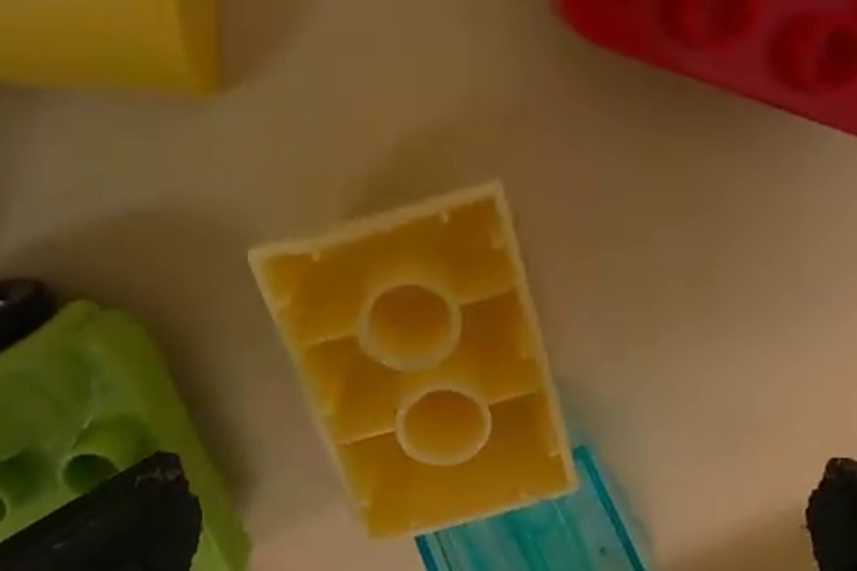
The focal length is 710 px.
**Question:** How far off are the gripper fingertips from the yellow block at x=405, y=318 in centimeters?
**Answer:** Approx. 2.7 centimetres

